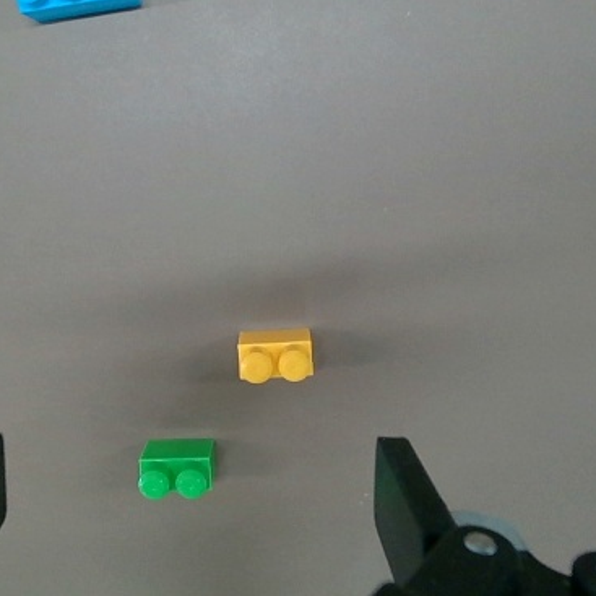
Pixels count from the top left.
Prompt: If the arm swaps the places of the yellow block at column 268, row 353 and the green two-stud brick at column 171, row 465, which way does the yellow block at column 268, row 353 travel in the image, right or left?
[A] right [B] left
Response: B

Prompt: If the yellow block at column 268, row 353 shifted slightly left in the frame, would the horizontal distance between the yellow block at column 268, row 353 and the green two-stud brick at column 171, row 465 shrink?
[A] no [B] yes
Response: B

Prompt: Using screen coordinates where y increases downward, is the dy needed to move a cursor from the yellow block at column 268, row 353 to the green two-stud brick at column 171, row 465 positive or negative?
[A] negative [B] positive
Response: B

